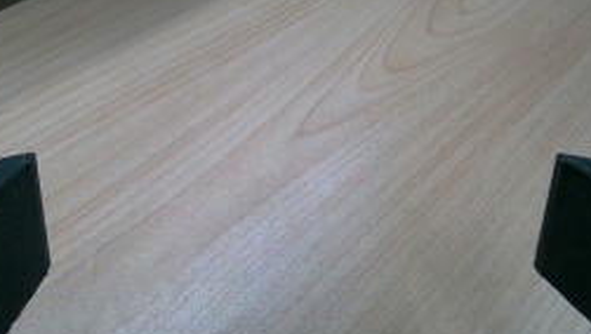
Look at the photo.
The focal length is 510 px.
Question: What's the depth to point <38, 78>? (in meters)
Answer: about 0.188 m

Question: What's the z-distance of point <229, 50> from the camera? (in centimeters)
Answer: about 20.4 cm

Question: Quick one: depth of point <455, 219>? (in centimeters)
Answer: about 15.6 cm

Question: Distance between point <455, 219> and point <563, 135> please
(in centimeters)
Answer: about 5.5 cm

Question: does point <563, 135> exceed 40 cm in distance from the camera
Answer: no

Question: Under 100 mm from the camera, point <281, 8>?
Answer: no

